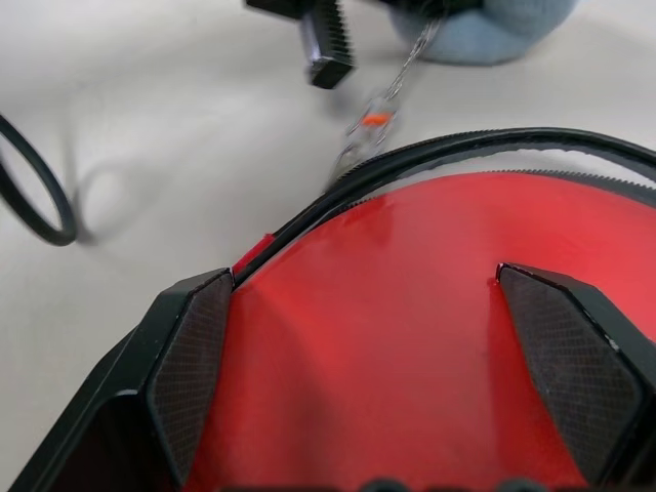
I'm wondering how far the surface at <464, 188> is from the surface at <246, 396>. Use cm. I get 8.0 cm.
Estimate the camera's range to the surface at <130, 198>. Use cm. The camera is 13.6 cm from the surface at <130, 198>.
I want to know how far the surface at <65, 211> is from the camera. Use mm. It's 132 mm away.
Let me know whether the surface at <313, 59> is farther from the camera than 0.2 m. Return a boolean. false
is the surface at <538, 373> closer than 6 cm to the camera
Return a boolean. false
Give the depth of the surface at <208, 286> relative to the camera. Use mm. Roughly 85 mm.
